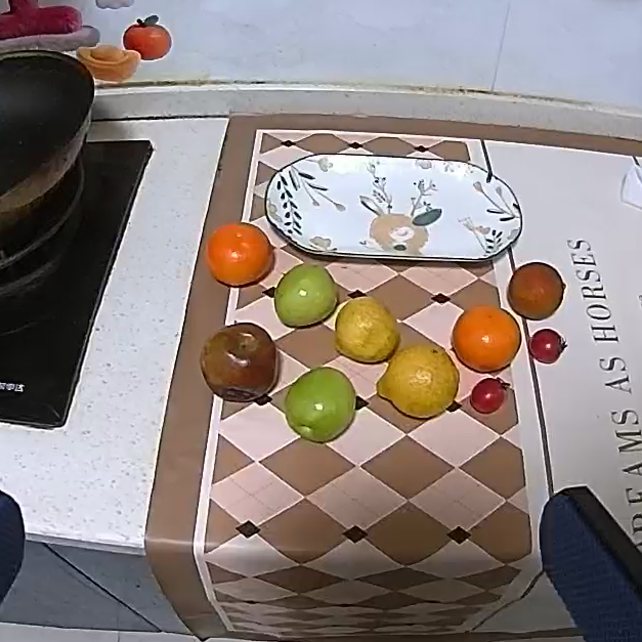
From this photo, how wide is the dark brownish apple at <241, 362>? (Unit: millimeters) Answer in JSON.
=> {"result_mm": 68}
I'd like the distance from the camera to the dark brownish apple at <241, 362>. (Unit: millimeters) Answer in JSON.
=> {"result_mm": 519}
